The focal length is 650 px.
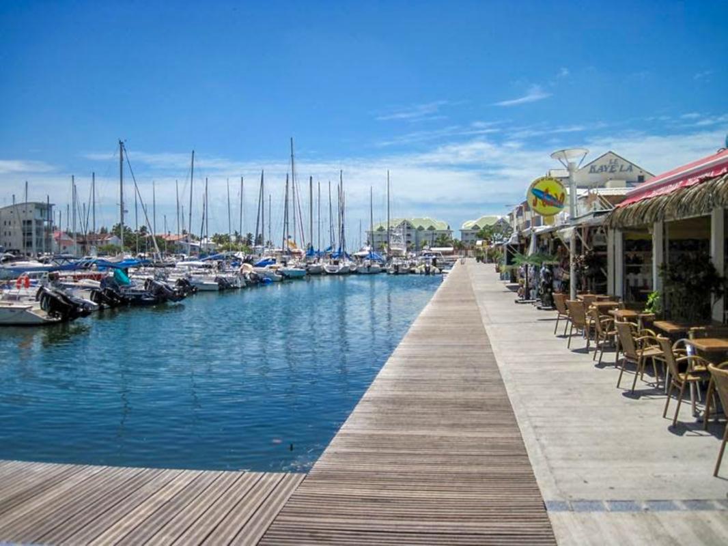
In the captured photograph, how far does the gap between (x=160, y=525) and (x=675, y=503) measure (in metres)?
3.91

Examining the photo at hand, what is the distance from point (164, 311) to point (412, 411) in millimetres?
31051

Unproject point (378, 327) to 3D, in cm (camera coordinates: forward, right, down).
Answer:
(2744, 59, 232)

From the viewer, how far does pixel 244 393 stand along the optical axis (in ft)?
47.5

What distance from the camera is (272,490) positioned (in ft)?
18.4

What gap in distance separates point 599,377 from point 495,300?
16.4m

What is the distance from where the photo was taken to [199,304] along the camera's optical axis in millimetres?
41812

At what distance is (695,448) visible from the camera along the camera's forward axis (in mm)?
6180

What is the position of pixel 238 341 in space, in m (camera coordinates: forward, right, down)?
(24.11, -4.66, 2.54)

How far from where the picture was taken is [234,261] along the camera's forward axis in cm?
7419

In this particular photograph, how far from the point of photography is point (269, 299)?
46281mm

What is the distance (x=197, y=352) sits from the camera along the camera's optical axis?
21.5 metres

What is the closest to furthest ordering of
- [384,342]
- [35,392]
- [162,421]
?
[162,421] < [35,392] < [384,342]

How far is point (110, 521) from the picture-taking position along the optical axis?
5031mm

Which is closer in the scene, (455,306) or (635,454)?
(635,454)

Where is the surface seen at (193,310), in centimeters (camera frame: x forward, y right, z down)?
(3800, -994, 217)

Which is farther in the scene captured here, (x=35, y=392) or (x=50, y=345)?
(x=50, y=345)

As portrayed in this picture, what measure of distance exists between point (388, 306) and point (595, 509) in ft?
113

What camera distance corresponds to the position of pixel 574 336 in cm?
1418

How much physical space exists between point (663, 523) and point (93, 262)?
4324 cm

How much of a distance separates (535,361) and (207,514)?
7.56 meters

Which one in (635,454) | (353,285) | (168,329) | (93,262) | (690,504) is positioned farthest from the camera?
(353,285)
